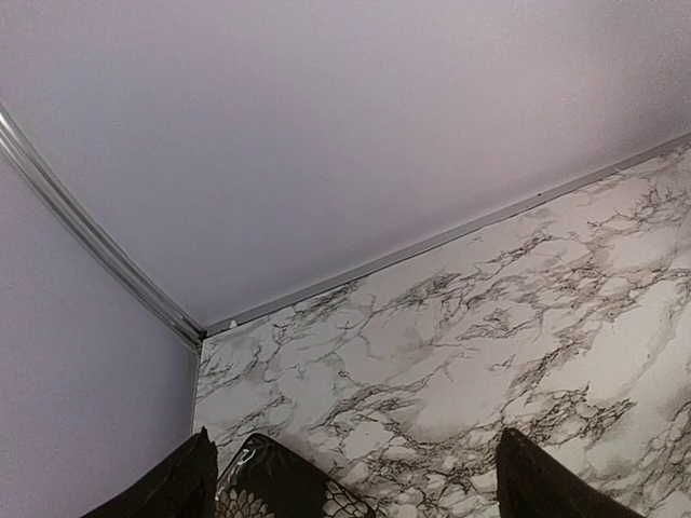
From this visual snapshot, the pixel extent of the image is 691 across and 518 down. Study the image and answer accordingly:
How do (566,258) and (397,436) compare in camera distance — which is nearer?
(397,436)

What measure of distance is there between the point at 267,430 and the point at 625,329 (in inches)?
17.66

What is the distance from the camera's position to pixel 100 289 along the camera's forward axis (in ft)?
1.53

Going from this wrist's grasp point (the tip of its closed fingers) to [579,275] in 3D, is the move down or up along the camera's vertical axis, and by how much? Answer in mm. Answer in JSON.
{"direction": "up", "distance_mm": 41}

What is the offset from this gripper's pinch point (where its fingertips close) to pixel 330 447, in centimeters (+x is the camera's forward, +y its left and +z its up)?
(28.9, 2.5, -15.3)

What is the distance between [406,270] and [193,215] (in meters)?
0.32

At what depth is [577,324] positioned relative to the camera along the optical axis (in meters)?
0.36

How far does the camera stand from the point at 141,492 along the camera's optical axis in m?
0.06

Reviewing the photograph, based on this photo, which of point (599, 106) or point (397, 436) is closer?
point (397, 436)

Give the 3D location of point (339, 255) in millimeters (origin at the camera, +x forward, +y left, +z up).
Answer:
(565, 20, 17)

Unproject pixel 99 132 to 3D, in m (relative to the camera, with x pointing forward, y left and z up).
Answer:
(0.378, 0.332, 0.176)

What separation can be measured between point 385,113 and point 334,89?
0.239ft

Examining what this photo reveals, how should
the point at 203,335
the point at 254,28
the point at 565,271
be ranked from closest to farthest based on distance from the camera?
the point at 254,28
the point at 565,271
the point at 203,335

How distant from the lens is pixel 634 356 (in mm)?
301

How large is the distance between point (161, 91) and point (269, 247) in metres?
0.28

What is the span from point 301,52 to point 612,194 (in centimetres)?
48.0

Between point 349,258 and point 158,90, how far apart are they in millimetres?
369

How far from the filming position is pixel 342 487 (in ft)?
1.05

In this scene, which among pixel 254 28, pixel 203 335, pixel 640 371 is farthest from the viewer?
pixel 203 335

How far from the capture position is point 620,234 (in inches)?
15.88

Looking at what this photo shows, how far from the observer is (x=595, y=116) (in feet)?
1.46

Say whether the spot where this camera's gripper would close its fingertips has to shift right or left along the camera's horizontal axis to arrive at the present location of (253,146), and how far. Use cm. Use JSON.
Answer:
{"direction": "left", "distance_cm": 12.6}

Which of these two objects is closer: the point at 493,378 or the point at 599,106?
the point at 493,378

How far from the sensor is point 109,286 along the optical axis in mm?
487

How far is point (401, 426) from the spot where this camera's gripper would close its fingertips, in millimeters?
305

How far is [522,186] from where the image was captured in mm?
520

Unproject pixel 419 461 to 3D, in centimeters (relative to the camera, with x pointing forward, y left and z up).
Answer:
(33.4, -6.9, -20.0)
